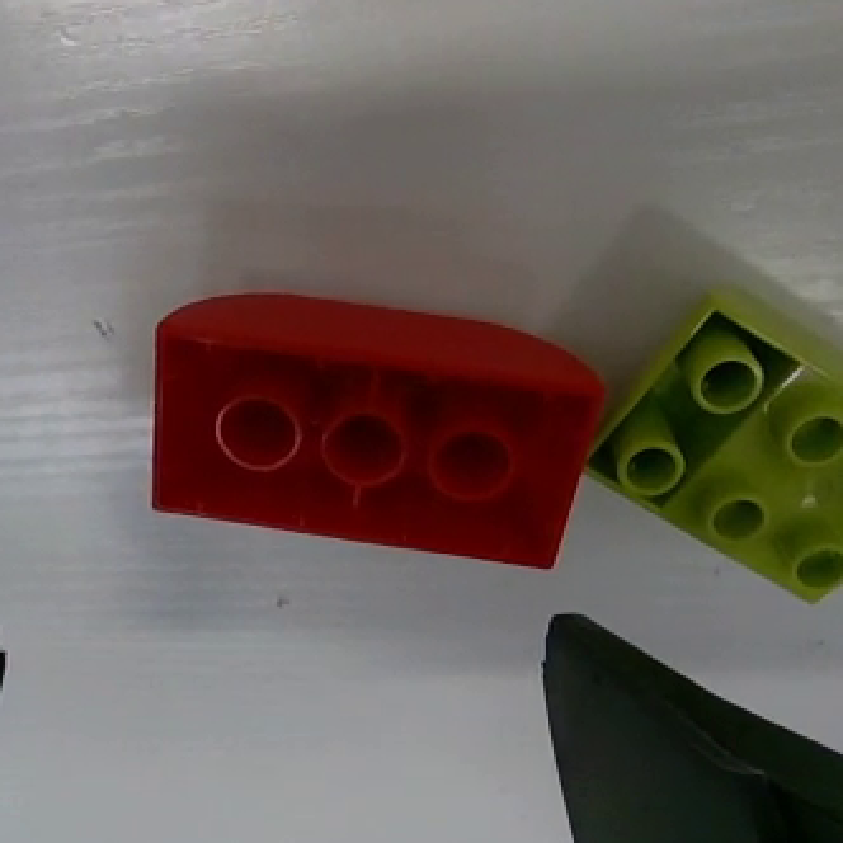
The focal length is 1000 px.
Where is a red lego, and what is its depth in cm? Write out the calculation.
Location: (311, 412)
Endpoints: (159, 394), (584, 455)
Apparent size = √((584 − 159)² + (455 − 394)²) = 429 px
True size ≈ 6.2 cm
Depth = focal length × true size ÷ apparent size = 1000 × 6.2 ÷ 429 = 14.5 cm
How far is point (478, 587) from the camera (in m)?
0.185
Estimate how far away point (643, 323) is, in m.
0.154
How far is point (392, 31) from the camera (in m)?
0.136
